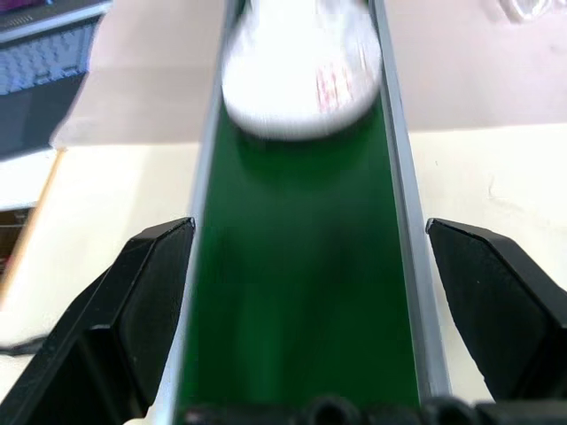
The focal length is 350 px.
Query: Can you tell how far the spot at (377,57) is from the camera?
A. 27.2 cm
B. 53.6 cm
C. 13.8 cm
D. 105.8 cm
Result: C
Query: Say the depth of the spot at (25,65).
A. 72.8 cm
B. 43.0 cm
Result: B
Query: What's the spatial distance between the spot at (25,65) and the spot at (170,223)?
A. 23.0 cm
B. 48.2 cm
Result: B
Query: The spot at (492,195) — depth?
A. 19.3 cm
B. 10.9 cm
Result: A
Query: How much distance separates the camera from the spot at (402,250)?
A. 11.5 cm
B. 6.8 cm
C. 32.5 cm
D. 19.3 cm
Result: A
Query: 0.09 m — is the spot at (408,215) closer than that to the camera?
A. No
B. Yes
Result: A
